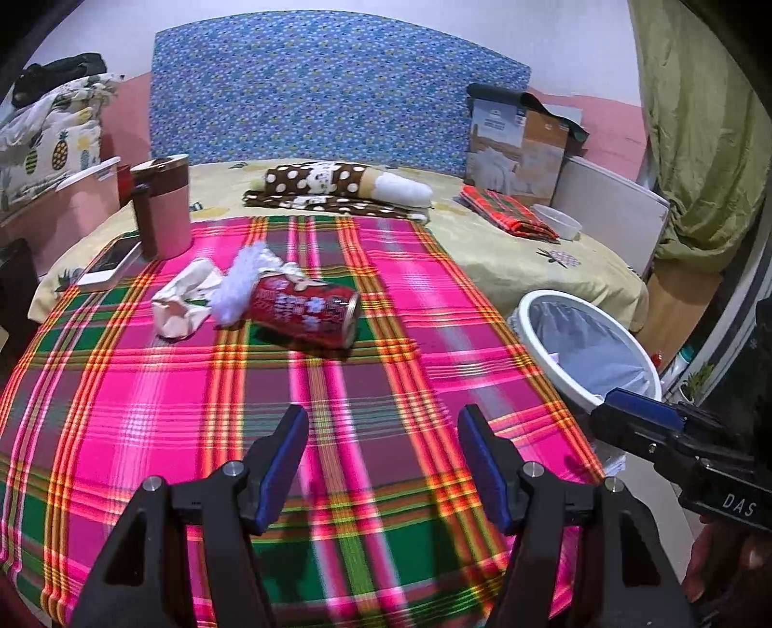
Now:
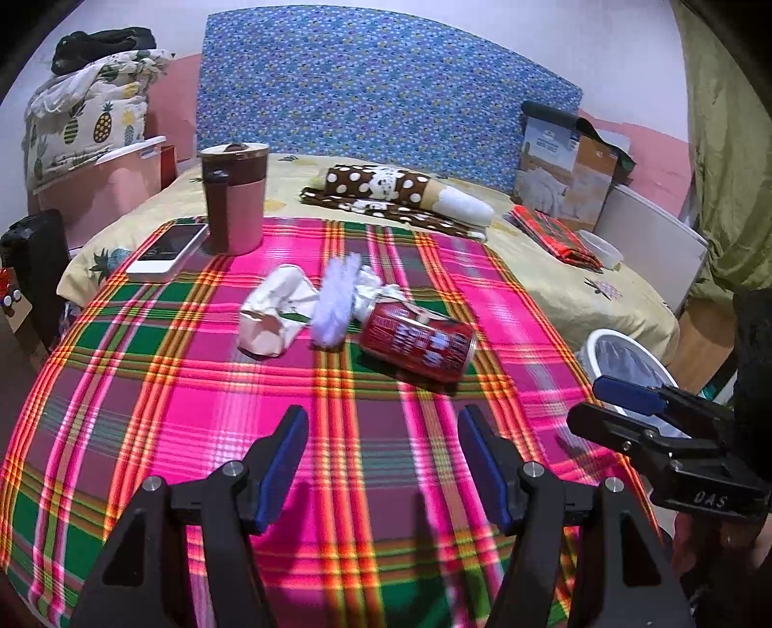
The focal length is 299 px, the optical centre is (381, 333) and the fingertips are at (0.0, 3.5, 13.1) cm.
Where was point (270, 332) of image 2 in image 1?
[177, 317]
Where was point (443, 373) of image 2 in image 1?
[327, 337]
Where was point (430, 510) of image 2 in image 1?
[305, 471]
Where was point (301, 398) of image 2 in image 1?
[200, 371]
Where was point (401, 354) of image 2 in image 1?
[283, 322]
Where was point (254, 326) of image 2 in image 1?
[163, 312]
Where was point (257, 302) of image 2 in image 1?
[165, 291]
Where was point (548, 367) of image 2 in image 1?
[464, 329]
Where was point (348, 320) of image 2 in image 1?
[247, 300]
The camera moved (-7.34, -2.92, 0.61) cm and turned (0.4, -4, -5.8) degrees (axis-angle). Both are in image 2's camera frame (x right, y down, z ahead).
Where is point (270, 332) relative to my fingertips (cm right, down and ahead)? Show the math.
Same point in image 1: (177, 317)
Lens distortion: too large to triangulate
Depth by eye ≈ 22.3 cm
Right of the camera ≈ -8.7 cm
Down from the camera ≈ -0.1 cm
Offset = (right, down, depth) - fingertips = (-8.7, -0.1, 22.3) - (0.0, 3.5, 13.1) = (-8.7, -3.6, 9.2) cm
If I closed now, would that point be between the fingertips? no
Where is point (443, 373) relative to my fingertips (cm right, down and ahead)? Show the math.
Same point in image 1: (327, 337)
Lens distortion: small
Without the rotation = (327, 337) rotated by (-0.4, 4, 5.8) degrees = (348, 335)
Shift in x = 348 - 443 = -95 px
Pixels from centre = 348 - 381 = -33 px
Depth = (focal length × move right - pixels from centre × move ahead) / shift = (299 × (-7.34) - (-33) × 0.61) / (-95) = (-2194.66 - (-20.13)) / (-95) = -2174.53 / (-95) = 22.9 cm
Right of the camera = (x - centre x) × depth / focal length = (443 - 381) × 22.9 / 299 = 4.7 cm
Down from the camera = (y - centre y) × depth / focal length = (373 - 333) × 22.9 / 299 = 3.1 cm
Offset = (right, down, depth) - fingertips = (4.7, 3.1, 22.9) - (0.0, 3.5, 13.1) = (4.7, -0.4, 9.8) cm
If I closed now, would that point be between the fingertips? no
